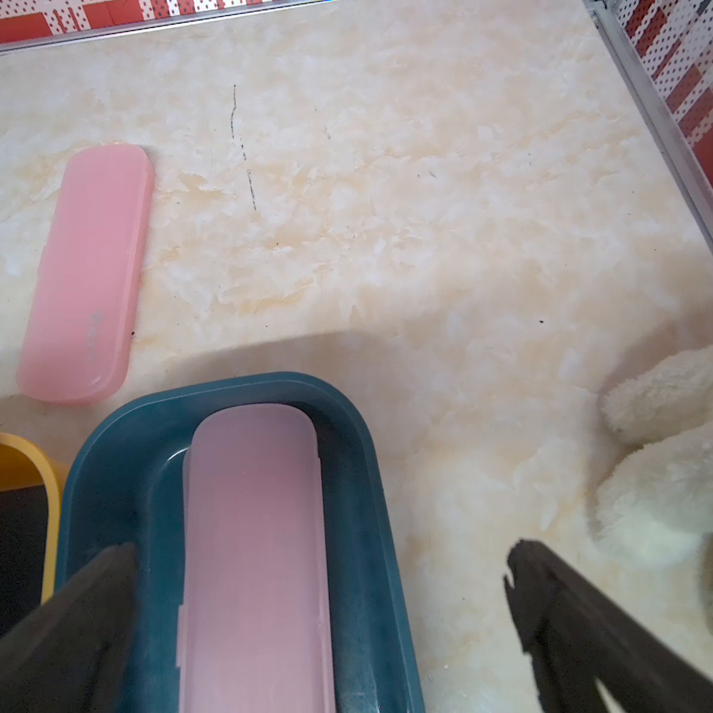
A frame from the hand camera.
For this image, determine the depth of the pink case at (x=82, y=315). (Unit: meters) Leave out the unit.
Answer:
0.310
